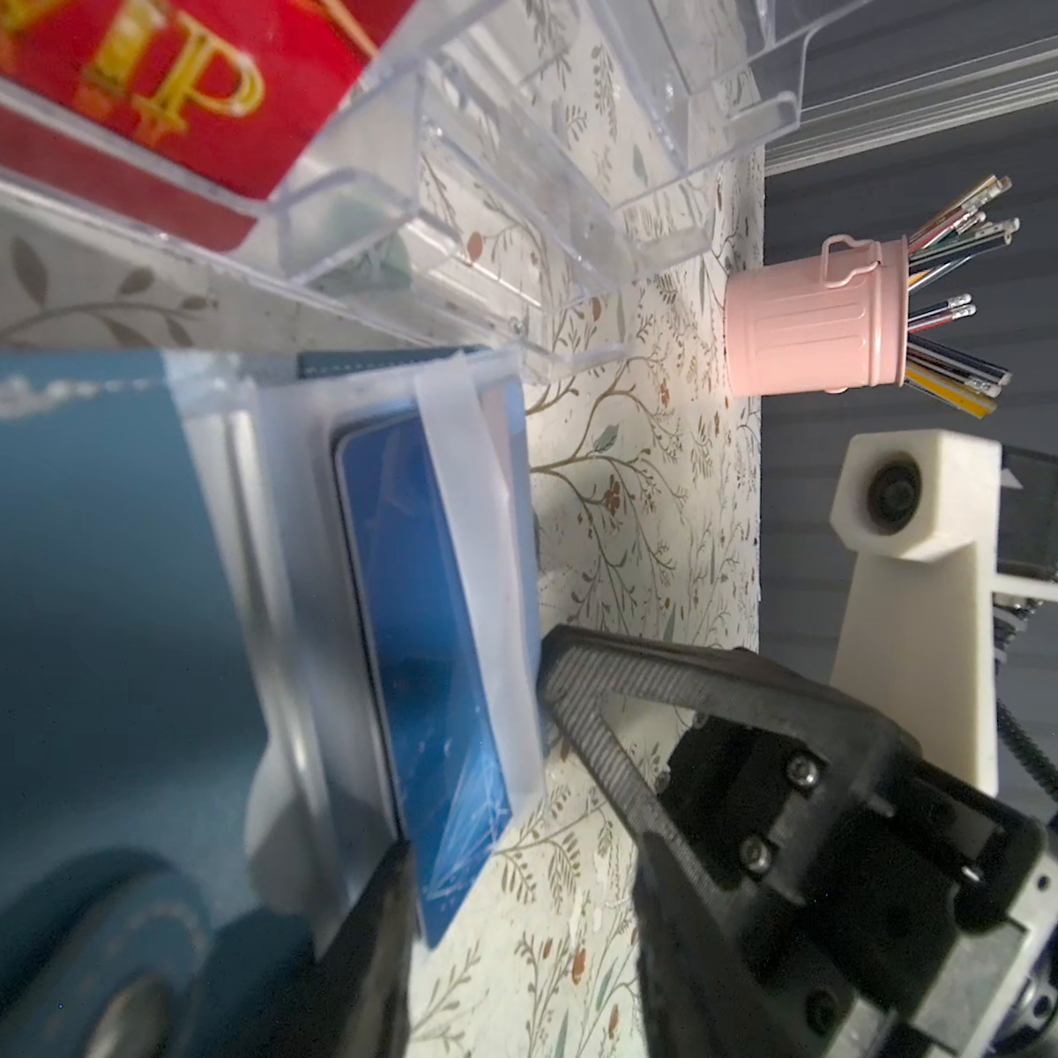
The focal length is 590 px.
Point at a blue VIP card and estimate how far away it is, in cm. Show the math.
Location: (402, 614)
Edge pixels: (373, 423), (471, 886)
Span in pixels = √((471 − 373)² + (886 − 423)²) = 473 px
Physical span ≈ 8.3 cm
Distance = focal length × physical span ÷ span in pixels = 590 × 8.3 ÷ 473 = 10.4 cm
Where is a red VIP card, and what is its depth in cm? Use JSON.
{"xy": [219, 82], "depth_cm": 6.8}
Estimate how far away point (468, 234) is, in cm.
15.2
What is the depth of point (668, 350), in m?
0.317
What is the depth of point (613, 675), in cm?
13.7
